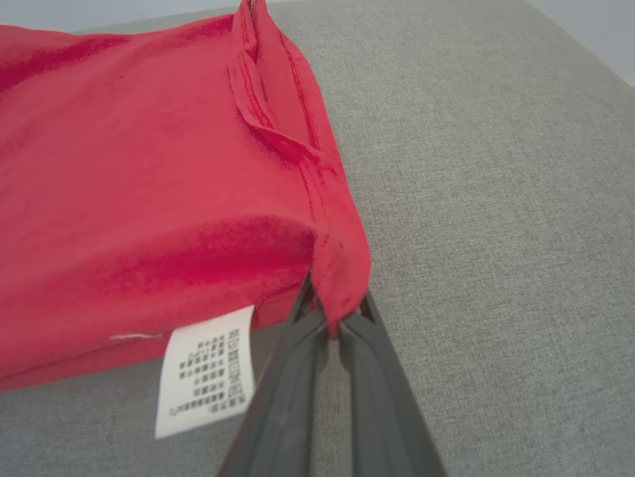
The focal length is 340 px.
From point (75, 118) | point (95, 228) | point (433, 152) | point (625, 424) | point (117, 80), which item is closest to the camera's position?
point (625, 424)

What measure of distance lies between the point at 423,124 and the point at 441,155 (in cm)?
3.0

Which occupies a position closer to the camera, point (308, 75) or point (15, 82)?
point (308, 75)

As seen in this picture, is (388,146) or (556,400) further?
(388,146)

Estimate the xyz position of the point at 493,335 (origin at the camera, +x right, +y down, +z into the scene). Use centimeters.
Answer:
(8.2, 4.5, 14.7)

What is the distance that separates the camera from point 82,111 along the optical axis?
0.238 m

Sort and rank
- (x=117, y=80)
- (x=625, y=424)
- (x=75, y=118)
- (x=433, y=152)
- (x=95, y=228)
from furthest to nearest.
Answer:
1. (x=117, y=80)
2. (x=75, y=118)
3. (x=433, y=152)
4. (x=95, y=228)
5. (x=625, y=424)

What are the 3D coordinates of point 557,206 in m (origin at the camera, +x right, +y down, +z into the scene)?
(0.136, -0.018, 0.180)

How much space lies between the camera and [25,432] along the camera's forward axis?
14.6 cm

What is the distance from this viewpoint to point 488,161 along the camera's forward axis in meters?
0.200

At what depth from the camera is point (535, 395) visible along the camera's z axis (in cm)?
13.4

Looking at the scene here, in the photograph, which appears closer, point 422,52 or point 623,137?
point 623,137

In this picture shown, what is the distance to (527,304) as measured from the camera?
152mm

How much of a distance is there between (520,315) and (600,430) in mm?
57

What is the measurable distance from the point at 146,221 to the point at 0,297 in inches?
2.67

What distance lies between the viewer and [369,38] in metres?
0.296

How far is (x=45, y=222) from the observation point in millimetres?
177

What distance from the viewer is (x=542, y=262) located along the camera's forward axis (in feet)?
0.532

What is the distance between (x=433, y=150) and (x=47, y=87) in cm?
28.1

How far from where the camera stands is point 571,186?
18.8cm

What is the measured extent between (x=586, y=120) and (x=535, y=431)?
21.3 centimetres

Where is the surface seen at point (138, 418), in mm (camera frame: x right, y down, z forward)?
(-78, 78, 145)
